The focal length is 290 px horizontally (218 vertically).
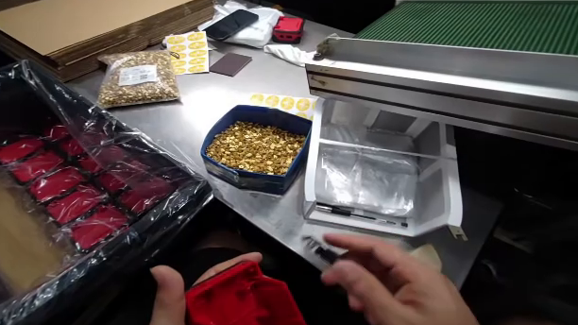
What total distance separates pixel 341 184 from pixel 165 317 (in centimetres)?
33.9

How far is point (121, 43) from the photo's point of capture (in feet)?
2.094

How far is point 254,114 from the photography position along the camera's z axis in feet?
1.683

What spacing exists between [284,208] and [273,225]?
4.0cm

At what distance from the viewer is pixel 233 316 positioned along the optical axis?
0.889ft

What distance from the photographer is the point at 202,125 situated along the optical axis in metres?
0.570

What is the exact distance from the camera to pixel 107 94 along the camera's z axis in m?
0.570

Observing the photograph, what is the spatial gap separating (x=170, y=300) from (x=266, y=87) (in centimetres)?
55.3

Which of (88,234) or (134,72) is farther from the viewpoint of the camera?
(134,72)

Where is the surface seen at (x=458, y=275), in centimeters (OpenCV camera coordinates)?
(23.2, 20.3, 45.9)

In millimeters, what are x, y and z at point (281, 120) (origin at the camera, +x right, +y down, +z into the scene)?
(-15, -104, 528)

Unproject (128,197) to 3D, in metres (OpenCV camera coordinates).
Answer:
(-0.312, 0.088, 0.562)

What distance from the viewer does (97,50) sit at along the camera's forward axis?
2.024 feet

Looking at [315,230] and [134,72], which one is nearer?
[315,230]

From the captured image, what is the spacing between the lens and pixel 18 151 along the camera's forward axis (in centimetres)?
59.8

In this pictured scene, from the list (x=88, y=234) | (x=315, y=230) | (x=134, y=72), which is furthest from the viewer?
(x=134, y=72)

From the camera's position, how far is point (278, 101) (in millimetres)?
617

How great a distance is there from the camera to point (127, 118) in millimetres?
587

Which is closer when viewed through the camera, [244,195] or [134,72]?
[244,195]

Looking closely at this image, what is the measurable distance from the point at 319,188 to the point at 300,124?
155mm

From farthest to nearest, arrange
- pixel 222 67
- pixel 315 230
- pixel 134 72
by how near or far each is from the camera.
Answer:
pixel 222 67 → pixel 134 72 → pixel 315 230

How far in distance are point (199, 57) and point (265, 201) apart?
1.639 ft

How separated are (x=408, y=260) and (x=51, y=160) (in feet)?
2.306
